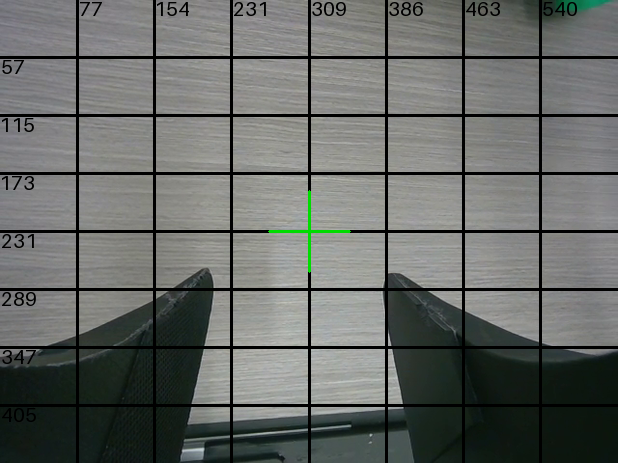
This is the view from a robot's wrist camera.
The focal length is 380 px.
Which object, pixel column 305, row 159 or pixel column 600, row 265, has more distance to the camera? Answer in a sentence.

Measured from the camera, the farther of pixel column 305, row 159 and pixel column 600, row 265 is pixel column 600, row 265.

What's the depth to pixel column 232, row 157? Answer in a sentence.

In camera coordinates, pixel column 232, row 157 has a depth of 34.9 cm.

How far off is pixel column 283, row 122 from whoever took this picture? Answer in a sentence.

The camera is separated from pixel column 283, row 122 by 36.2 cm.

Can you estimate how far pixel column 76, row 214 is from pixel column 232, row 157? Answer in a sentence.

Between pixel column 232, row 157 and pixel column 76, row 214, the distance is 14.0 cm.

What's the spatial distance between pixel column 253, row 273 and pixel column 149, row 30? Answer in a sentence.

The distance of pixel column 253, row 273 from pixel column 149, row 30 is about 24.0 cm.

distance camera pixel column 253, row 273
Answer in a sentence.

Pixel column 253, row 273 sits 34.6 cm from the camera.

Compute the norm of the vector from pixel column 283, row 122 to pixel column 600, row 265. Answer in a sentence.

As the crow flies, pixel column 283, row 122 to pixel column 600, row 265 is 39.5 cm.

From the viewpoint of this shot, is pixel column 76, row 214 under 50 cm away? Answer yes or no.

yes

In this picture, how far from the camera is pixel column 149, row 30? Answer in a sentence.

Pixel column 149, row 30 appears at a camera distance of 34.0 cm.

